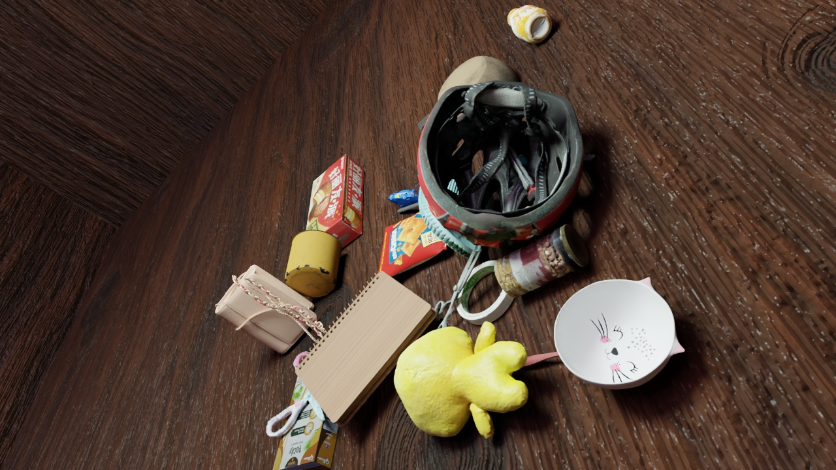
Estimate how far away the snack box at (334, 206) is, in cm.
129.0
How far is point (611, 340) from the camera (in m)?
0.577
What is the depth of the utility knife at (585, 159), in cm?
88.6
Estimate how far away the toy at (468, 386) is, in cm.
71.6
